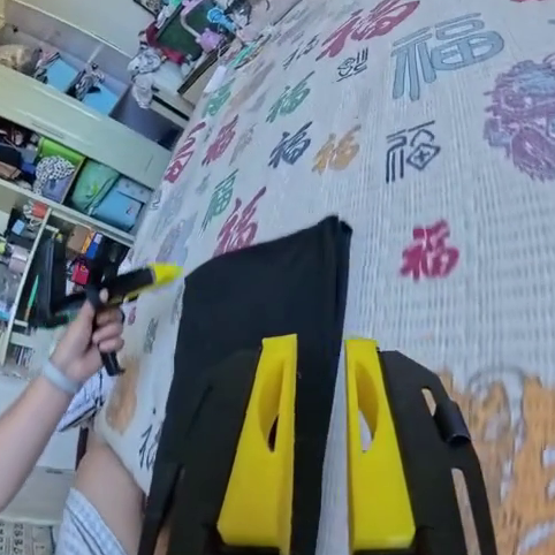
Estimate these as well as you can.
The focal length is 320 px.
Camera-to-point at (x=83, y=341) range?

approx. 41.2 cm

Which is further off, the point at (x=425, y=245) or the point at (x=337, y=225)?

the point at (x=337, y=225)

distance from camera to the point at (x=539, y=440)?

approx. 11.9 cm

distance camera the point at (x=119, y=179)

approx. 242.9 cm

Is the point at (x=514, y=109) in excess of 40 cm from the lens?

no

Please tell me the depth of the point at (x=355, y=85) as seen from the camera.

approx. 39.1 cm

